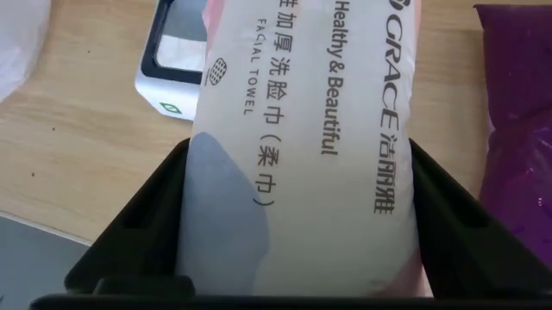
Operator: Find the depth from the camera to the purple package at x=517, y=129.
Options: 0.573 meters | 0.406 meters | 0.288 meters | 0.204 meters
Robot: 0.204 meters
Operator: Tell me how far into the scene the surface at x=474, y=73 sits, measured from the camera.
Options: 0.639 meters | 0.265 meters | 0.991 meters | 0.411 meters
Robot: 0.265 meters
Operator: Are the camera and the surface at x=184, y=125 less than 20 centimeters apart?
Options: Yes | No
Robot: No
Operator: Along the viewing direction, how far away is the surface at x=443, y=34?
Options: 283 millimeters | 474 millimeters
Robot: 283 millimeters
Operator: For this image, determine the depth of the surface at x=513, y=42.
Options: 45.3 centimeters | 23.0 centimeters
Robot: 23.0 centimeters
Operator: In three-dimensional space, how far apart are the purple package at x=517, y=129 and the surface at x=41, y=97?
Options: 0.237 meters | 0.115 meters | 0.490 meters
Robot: 0.490 meters
